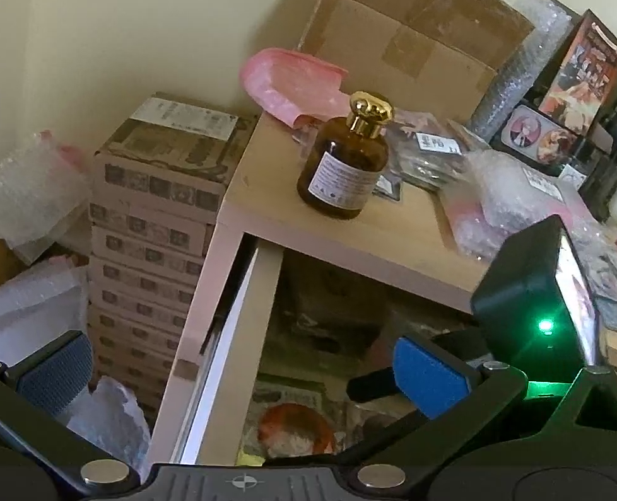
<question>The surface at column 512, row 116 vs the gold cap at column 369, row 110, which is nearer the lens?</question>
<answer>the gold cap at column 369, row 110</answer>
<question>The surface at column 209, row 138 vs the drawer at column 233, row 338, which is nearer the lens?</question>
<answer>the drawer at column 233, row 338</answer>
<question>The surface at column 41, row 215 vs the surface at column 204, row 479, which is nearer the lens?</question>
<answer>the surface at column 204, row 479</answer>
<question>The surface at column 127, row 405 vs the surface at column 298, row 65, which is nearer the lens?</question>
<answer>the surface at column 298, row 65</answer>
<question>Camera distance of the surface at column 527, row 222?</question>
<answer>11.9 inches</answer>
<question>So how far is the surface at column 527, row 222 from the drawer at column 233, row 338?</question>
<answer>8.4 inches</answer>
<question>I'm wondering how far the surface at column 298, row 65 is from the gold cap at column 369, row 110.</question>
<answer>6.8 inches</answer>
